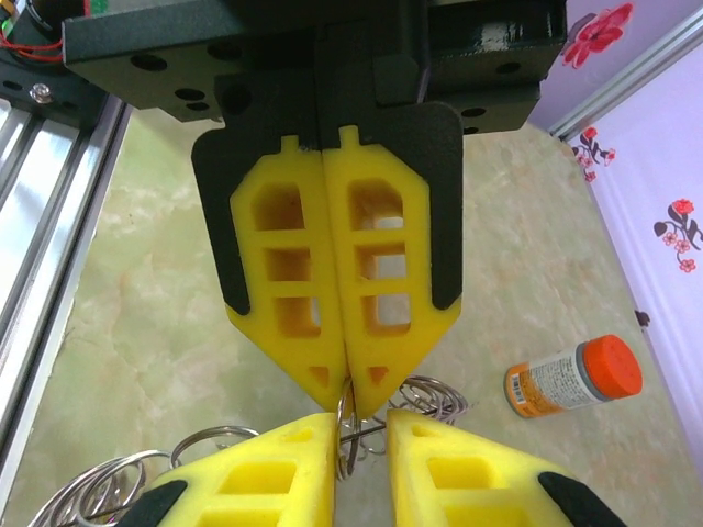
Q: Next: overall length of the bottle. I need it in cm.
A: 11.6cm
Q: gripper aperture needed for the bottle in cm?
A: 4.8cm
